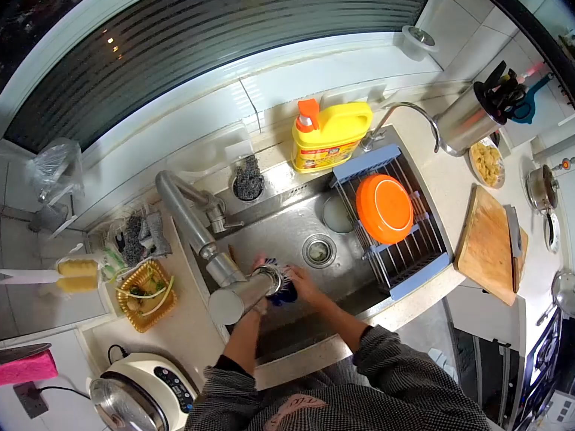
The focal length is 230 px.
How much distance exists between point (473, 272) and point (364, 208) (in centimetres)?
41.5

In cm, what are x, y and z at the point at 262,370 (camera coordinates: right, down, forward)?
(-6.5, 39.4, 48.6)

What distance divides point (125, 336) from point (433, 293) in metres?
0.875

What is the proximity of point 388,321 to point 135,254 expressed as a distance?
65.2 centimetres

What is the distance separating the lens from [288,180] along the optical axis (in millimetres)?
582

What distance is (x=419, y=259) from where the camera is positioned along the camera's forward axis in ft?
1.997

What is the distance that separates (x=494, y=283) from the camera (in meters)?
0.501

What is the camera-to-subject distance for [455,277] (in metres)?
0.525

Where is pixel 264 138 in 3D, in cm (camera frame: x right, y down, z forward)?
(-5.7, -18.8, 53.4)

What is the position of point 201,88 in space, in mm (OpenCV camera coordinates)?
(-200, -295, 448)

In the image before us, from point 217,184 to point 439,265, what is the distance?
0.642 metres

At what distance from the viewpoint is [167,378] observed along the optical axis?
1.385ft

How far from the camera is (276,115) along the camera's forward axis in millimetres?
472

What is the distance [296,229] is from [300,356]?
39.5 cm

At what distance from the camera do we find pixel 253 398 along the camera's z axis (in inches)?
13.18

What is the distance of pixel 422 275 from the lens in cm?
53.0

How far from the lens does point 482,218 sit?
0.529 meters
